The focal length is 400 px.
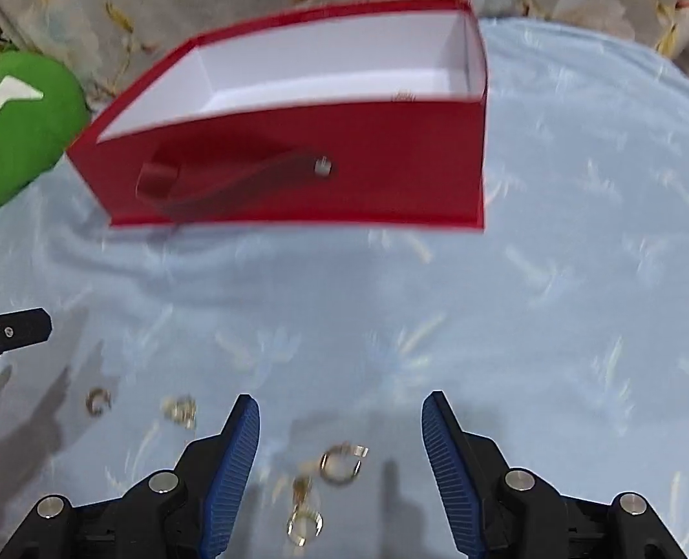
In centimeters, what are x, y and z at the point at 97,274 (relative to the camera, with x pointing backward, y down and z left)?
(-28.6, -0.7, 20.3)

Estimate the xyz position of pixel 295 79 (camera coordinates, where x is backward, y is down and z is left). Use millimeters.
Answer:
(-436, -240, 58)

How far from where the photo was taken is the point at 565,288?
0.206 m

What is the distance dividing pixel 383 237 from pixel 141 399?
7.01 inches

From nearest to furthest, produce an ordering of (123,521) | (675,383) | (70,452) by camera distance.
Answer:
(123,521) → (675,383) → (70,452)

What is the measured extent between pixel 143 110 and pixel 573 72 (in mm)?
465

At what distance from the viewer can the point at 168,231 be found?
0.302 m

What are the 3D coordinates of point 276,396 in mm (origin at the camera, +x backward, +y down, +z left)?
(-191, 58, 34)

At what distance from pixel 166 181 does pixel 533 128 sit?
1.039 feet

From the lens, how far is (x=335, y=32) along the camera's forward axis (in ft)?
1.241

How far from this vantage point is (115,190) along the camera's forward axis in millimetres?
294

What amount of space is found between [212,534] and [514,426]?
0.464 feet

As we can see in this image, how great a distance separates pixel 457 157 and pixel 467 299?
0.261 ft

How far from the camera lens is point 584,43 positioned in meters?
0.373

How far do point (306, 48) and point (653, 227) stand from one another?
0.389m

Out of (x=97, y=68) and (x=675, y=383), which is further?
(x=97, y=68)

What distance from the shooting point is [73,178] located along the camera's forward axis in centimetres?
43.9

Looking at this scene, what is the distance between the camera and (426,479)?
15.2cm

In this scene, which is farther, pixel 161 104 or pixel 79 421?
pixel 161 104

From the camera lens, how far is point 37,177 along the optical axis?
0.517 metres

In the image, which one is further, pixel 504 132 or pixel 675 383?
pixel 504 132

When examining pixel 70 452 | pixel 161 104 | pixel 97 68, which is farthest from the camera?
pixel 97 68

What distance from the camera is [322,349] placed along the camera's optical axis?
0.206 meters
